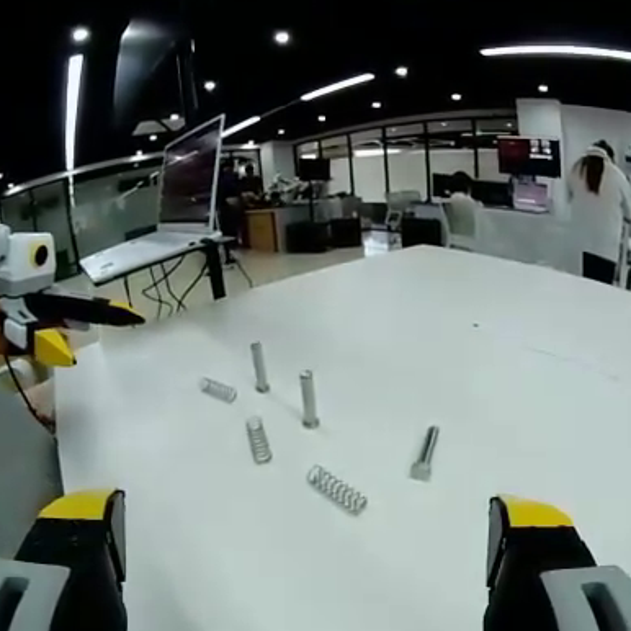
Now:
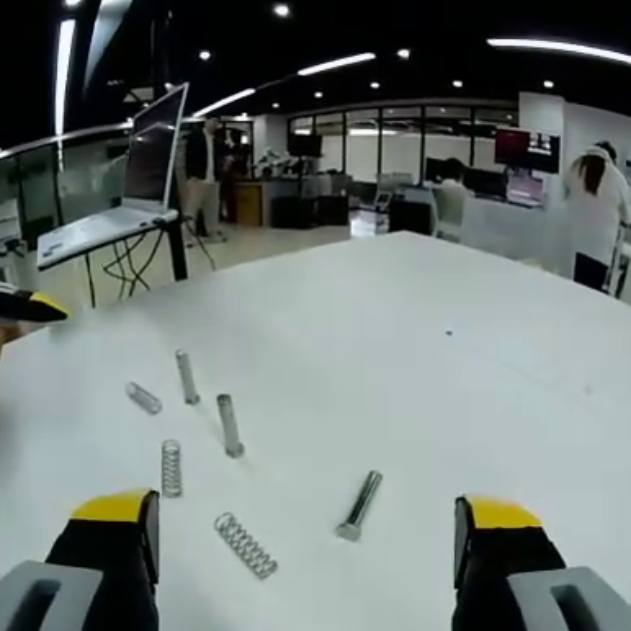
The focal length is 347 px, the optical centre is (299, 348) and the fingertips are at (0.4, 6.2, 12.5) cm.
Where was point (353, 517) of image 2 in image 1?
[422, 460]
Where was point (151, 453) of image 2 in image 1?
[234, 431]
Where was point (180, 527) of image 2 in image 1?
[275, 484]
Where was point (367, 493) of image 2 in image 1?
[430, 443]
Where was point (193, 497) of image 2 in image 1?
[282, 460]
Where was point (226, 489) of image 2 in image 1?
[309, 451]
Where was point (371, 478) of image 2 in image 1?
[432, 433]
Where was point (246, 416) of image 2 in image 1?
[315, 396]
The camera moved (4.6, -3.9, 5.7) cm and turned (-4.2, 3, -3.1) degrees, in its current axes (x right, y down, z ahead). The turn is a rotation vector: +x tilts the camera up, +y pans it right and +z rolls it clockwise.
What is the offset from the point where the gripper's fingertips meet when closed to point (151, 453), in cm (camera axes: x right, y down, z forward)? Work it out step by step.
In image 1: (234, 431)
Lens distortion: too large to triangulate
Depth by eye ≈ 27.6 cm
Right of the camera ≈ -13.1 cm
Down from the camera ≈ 9.2 cm
From the fingertips = (right, down, depth) - fingertips = (-13.1, 9.2, 27.6) - (0.4, 6.2, 12.5) = (-13.5, 3.0, 15.1) cm
Would the fingertips close on that exact spot? no
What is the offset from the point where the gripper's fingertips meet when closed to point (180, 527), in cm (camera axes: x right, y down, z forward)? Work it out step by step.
In image 1: (275, 484)
Lens distortion: too large to triangulate
Depth by eye ≈ 21.4 cm
Right of the camera ≈ -8.5 cm
Down from the camera ≈ 12.7 cm
From the fingertips = (right, down, depth) - fingertips = (-8.5, 12.7, 21.4) - (0.4, 6.2, 12.5) = (-8.9, 6.5, 8.9) cm
Would the fingertips close on that exact spot? no
